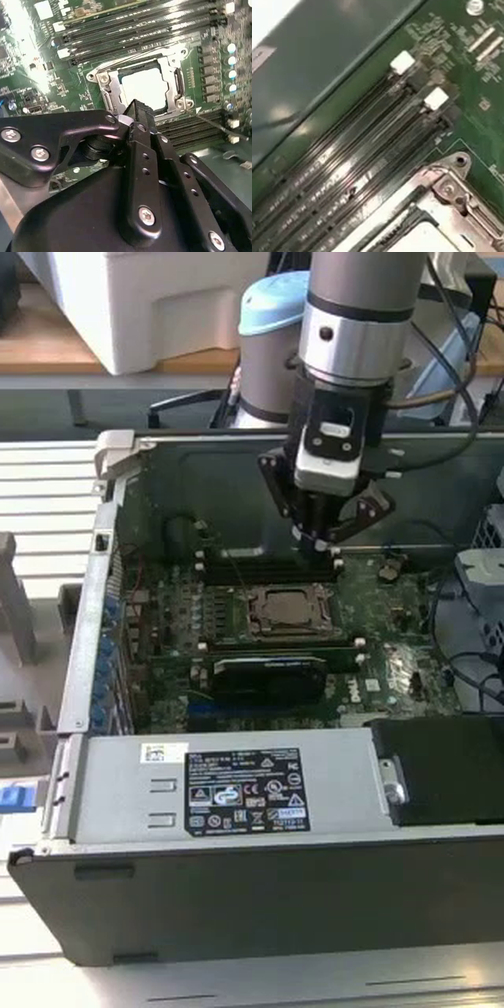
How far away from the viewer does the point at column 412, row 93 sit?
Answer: 21.4 centimetres
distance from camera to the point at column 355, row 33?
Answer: 17.1 centimetres
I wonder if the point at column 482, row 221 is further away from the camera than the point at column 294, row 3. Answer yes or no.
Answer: yes
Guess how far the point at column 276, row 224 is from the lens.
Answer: 23.2 centimetres
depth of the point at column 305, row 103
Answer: 20.6 centimetres
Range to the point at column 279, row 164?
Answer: 22.9 centimetres
